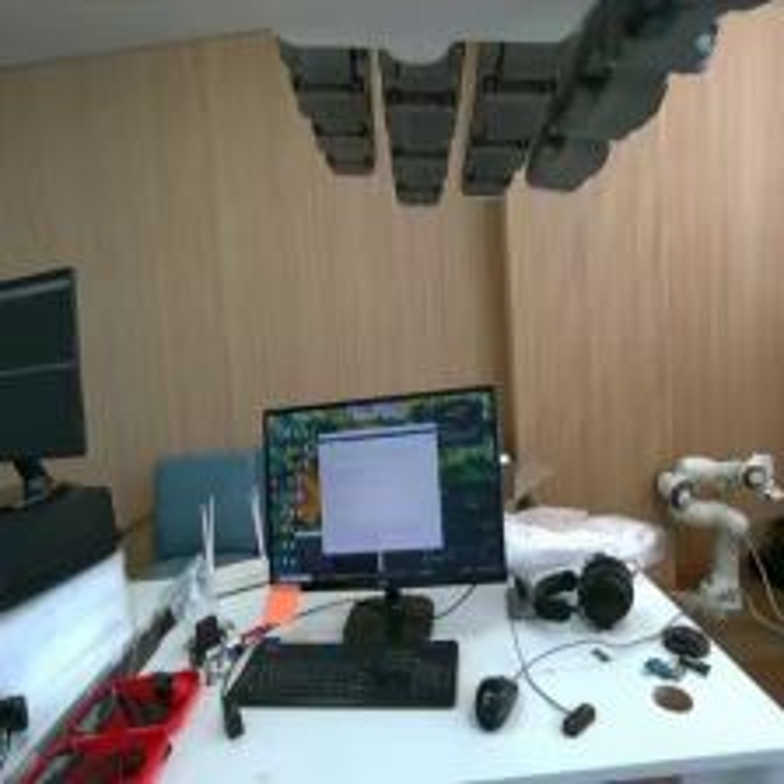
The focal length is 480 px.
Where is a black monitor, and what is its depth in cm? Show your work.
Pixel: (390, 495)
Edges: (266, 523), (503, 508)
Span in the image = √((503 − 266)² + (523 − 508)²) = 237 px
Physical span ≈ 55.0 cm
Distance = focal length × physical span / span in the image = 480 × 55.0 / 237 = 111.4 cm
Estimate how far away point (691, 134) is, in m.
2.639
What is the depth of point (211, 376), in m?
2.917
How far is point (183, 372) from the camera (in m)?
2.916
